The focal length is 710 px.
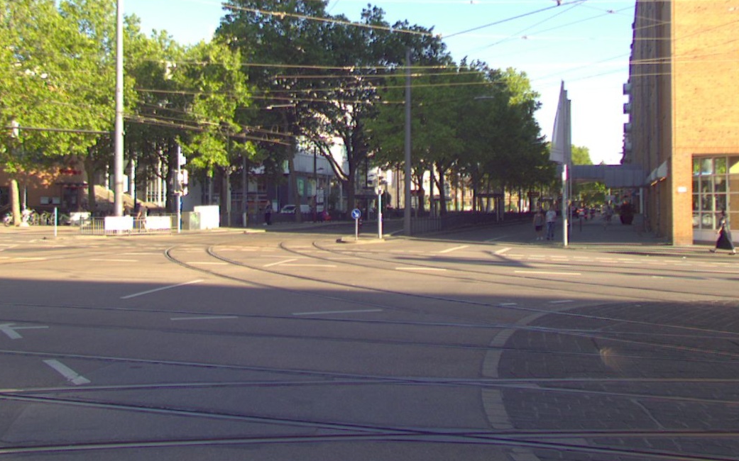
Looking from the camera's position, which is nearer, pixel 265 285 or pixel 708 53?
pixel 265 285

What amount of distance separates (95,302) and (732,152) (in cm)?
2828

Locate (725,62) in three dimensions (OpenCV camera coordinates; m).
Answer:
(14.89, -6.94, 31.11)

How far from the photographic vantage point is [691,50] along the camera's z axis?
31.3 m

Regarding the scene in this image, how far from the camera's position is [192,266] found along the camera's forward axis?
19.0 meters

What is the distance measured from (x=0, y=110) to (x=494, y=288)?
4834 centimetres

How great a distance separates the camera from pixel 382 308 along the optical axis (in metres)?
11.4

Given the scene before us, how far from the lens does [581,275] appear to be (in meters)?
18.2

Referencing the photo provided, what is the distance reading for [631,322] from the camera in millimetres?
10325

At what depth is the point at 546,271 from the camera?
19.4m

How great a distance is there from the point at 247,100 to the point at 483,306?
120 ft

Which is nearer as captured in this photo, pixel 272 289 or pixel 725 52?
pixel 272 289

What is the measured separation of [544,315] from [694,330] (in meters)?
2.06

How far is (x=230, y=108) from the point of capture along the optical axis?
146 ft

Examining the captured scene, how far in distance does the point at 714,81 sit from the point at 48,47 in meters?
41.3

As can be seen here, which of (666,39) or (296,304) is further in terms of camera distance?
(666,39)

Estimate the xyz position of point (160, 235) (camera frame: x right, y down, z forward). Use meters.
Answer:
(-11.18, 0.24, 37.00)

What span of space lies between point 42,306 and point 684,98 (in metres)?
28.5

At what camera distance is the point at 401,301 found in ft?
40.0

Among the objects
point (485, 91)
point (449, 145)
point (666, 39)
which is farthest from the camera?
point (485, 91)

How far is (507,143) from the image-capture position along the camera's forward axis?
64658 millimetres

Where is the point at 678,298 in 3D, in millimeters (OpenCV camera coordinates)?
(5411, 1154, 13224)

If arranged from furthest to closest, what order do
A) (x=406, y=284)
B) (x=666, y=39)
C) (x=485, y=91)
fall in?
(x=485, y=91) > (x=666, y=39) > (x=406, y=284)
